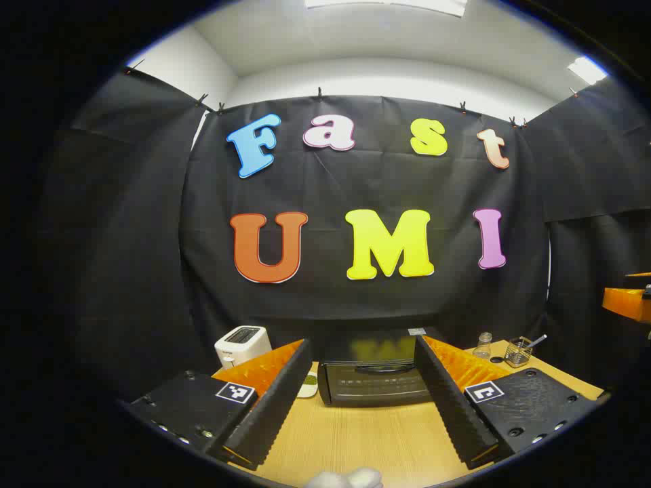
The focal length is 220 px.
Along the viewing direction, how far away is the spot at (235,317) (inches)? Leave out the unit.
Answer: 28.6
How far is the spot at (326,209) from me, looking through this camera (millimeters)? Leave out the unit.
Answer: 799
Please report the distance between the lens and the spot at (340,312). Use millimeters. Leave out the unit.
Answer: 728
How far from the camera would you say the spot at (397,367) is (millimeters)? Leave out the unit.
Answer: 351
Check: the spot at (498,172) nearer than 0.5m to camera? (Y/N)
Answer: N
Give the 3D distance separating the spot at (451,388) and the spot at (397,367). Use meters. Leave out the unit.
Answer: 0.362
